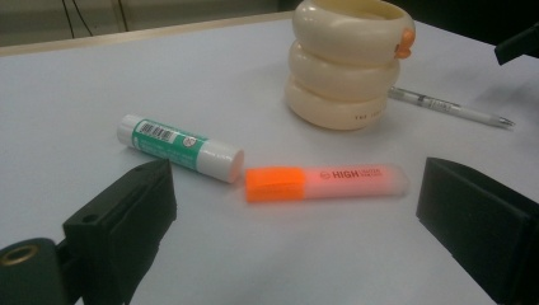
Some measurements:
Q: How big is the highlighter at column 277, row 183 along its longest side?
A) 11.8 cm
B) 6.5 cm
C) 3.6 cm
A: A)
